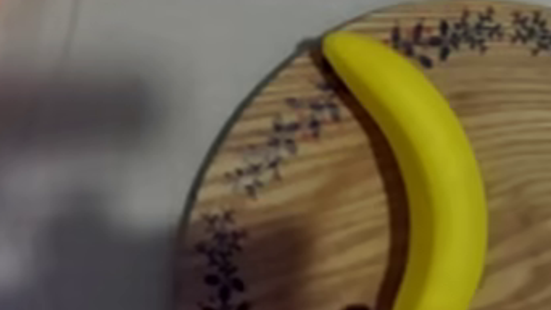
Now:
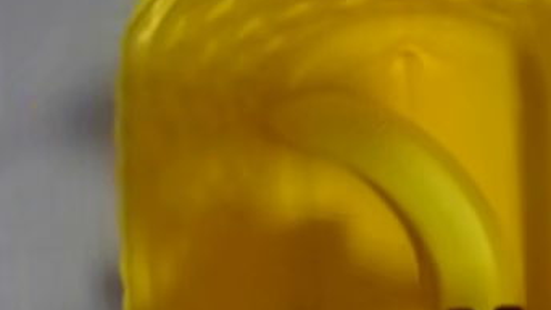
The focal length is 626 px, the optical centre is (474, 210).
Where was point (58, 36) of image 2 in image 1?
out of view
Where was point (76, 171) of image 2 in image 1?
out of view
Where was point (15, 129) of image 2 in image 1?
out of view
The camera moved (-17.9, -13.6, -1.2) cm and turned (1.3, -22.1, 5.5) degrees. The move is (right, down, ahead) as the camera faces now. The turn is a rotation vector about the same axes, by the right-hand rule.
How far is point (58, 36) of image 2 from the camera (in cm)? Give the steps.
In image 1: out of view, so can't triangulate
Estimated depth ≈ 28.6 cm
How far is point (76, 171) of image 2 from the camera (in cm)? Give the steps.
In image 1: out of view, so can't triangulate
Estimated depth ≈ 28.6 cm
